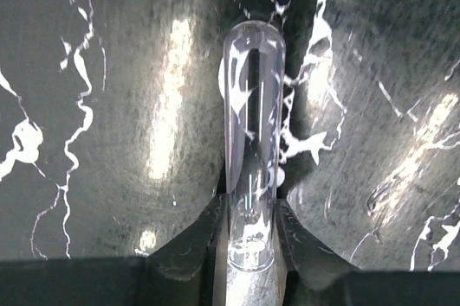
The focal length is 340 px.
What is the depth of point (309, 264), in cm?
7.5
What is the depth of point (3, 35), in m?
0.115
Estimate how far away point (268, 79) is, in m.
0.119
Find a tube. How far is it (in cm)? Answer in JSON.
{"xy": [254, 53], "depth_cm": 11.4}
